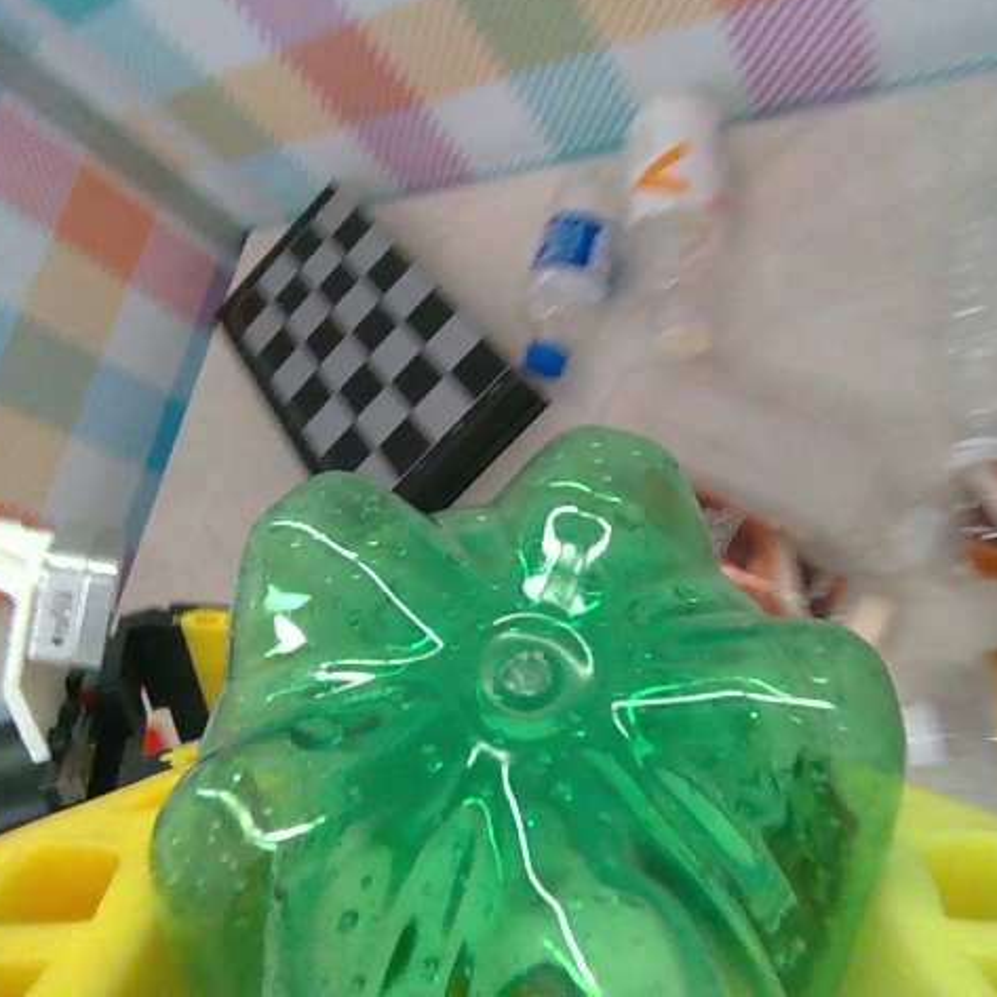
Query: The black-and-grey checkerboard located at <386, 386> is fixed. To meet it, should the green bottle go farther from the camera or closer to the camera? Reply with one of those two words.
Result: Farther.
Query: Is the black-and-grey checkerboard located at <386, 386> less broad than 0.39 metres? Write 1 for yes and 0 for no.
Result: 1
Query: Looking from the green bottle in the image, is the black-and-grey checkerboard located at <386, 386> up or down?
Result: Up.
